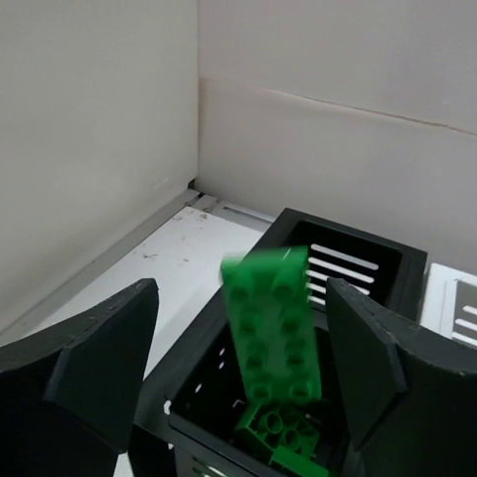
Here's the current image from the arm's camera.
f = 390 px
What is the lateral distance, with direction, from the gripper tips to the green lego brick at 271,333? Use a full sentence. To be in line with the green lego brick at 271,333, the fingertips should slide 0.5 inches to the right.
